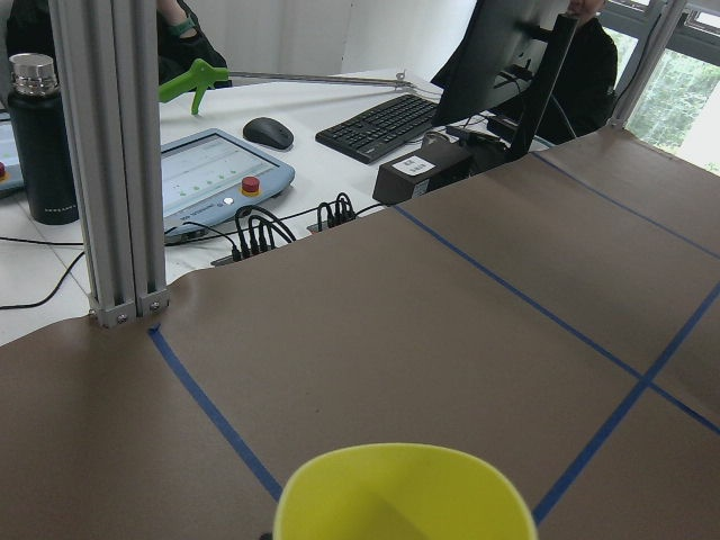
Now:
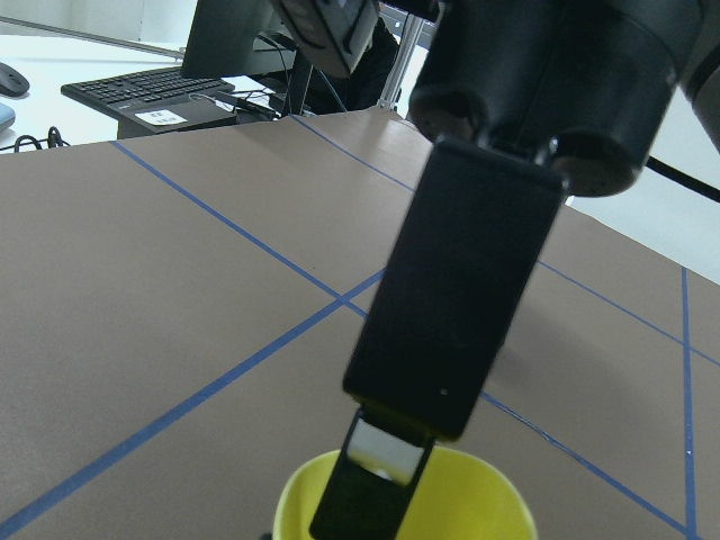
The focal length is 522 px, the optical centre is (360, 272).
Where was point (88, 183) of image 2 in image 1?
[391, 256]
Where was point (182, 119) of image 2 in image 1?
[431, 165]
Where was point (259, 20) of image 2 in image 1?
[503, 59]
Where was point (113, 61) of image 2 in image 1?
[346, 99]
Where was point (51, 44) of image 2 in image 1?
[295, 88]
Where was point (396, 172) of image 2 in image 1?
[649, 210]
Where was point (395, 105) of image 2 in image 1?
[627, 122]
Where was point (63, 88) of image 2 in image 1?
[318, 136]
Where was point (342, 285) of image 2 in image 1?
[639, 360]
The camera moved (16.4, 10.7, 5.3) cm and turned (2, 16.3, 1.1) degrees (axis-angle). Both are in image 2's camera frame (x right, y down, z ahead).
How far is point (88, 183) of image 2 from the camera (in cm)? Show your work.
In image 1: (391, 256)
Lens distortion: small
Corrected for the turn = (391, 256) rotated by (-2, -16.3, -1.1) degrees = (240, 275)
Parallax in x = 240 - 88 = 152 px
Pixels from centre = 240 - 360 = -120 px
Depth = (focal length × move right - pixels from centre × move ahead) / parallax = (522 × 16.4 - (-120) × 5.3) / 152 = (8560.8 - (-636)) / 152 = 9196.8 / 152 = 60.5 cm
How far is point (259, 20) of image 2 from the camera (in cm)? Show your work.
In image 1: (503, 59)
Lens distortion: small
Corrected for the turn = (503, 59) rotated by (-2, -16.3, -1.1) degrees = (347, 86)
Parallax in x = 347 - 259 = 88 px
Pixels from centre = 347 - 360 = -13 px
Depth = (focal length × move right - pixels from centre × move ahead) / parallax = (522 × 16.4 - (-13) × 5.3) / 88 = (8560.8 - (-68.9)) / 88 = 8629.7 / 88 = 98.1 cm
